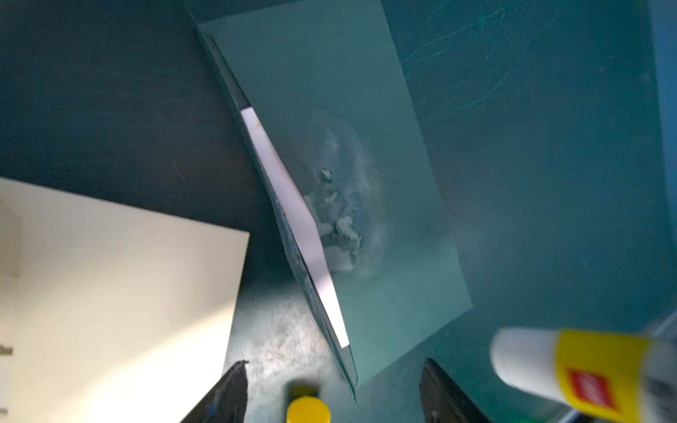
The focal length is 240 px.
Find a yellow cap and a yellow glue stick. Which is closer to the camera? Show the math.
Yellow cap: at (306, 410), depth ≈ 14.9 cm
Yellow glue stick: at (596, 367), depth ≈ 8.3 cm
Depths: 8.3 < 14.9
Closer: yellow glue stick
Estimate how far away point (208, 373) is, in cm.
13.4
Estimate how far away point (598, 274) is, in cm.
24.4
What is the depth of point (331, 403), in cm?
16.1
